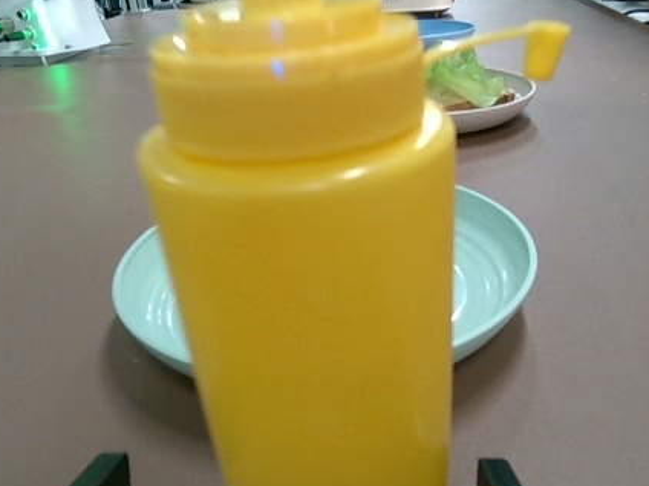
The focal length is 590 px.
[INFO] the spot at [75, 257] depth (from camera): 356 millimeters
[INFO] Euclidean the spot at [533, 130]–the upright yellow squeeze bottle seen at [316, 315]: 480 millimeters
[INFO] the upright yellow squeeze bottle seen at [316, 315] depth estimate: 78 millimeters
